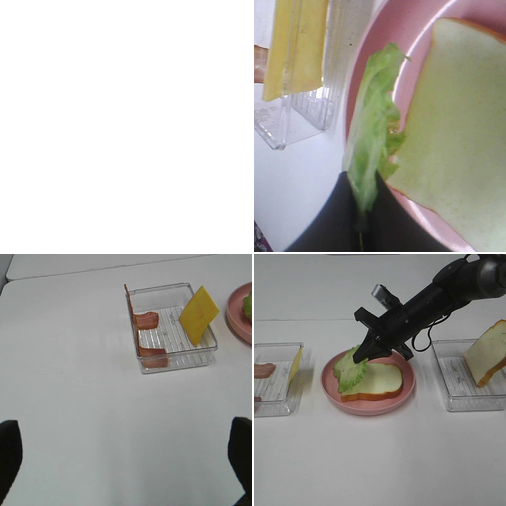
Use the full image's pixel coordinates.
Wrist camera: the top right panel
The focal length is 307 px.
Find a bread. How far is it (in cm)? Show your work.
Pixel: (477, 137)
Opposite edges: (467, 22), (467, 242)
Size in the image = 242 - 22 = 220 px
True size ≈ 10.8 cm
Distance = focal length × true size / size in the image = 307 × 10.8 / 220 = 15.1 cm
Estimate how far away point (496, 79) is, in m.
0.135
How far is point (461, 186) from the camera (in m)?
0.154
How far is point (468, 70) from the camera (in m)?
0.144
